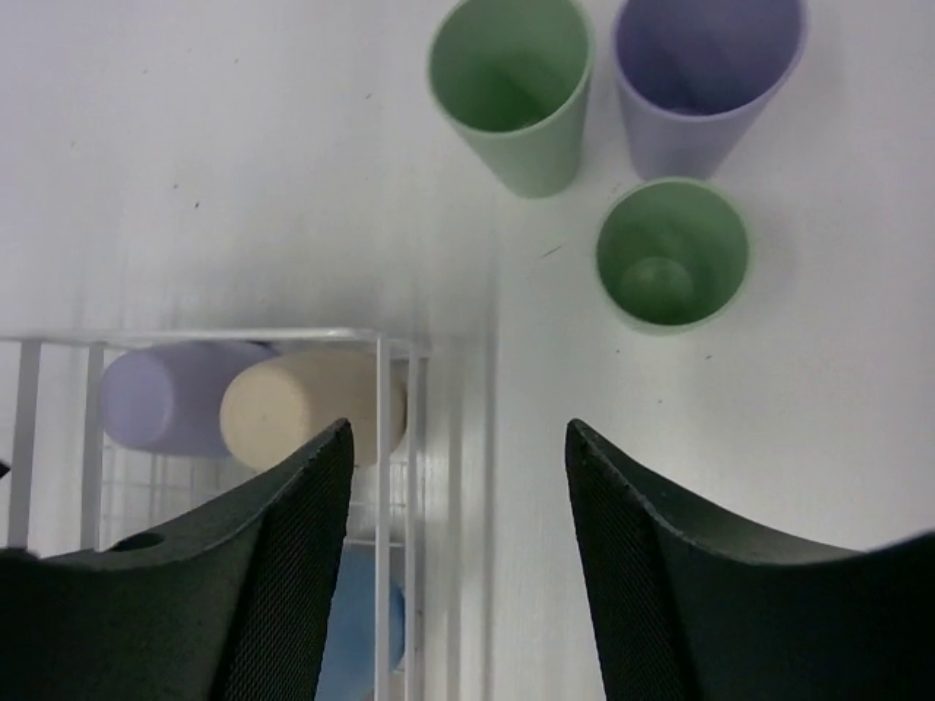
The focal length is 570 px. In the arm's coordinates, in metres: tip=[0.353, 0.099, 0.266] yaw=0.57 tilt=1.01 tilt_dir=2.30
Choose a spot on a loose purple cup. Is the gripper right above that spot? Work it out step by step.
Loose purple cup: pixel (706, 72)
Where the gripper would land: (553, 427)
Error right in the picture ≈ 0.105 m
Error up in the picture ≈ 0.213 m
Picture right, in the arm's axes = (cos(yaw), sin(yaw)) = (cos(0.57), sin(0.57)) = (0.842, 0.540)
Picture up, in the arm's axes = (-sin(yaw), cos(yaw)) = (-0.540, 0.842)
Move = error right × picture right + error up × picture up = 0.105 × (0.842, 0.540) + 0.213 × (-0.540, 0.842) = (-0.027, 0.236) m
Target = tip + move = (0.353, 0.099) + (-0.027, 0.236) = (0.326, 0.335) m
Distance to move = √((-0.027)² + 0.236²) = 0.238 m
Lined up (within 0.02 m)? 0.238 ≥ 0.02, so no
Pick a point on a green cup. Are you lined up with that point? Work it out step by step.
Green cup: pixel (514, 88)
Where the gripper would land: (553, 427)
Error right in the picture ≈ -0.014 m
Error up in the picture ≈ 0.221 m
Picture right, in the arm's axes = (cos(yaw), sin(yaw)) = (cos(0.57), sin(0.57)) = (0.842, 0.540)
Picture up, in the arm's axes = (-sin(yaw), cos(yaw)) = (-0.540, 0.842)
Move = error right × picture right + error up × picture up = -0.014 × (0.842, 0.540) + 0.221 × (-0.540, 0.842) = (-0.131, 0.179) m
Target = tip + move = (0.353, 0.099) + (-0.131, 0.179) = (0.222, 0.278) m
Distance to move = √((-0.131)² + 0.179²) = 0.222 m
Lined up (within 0.02 m)? 0.222 ≥ 0.02, so no
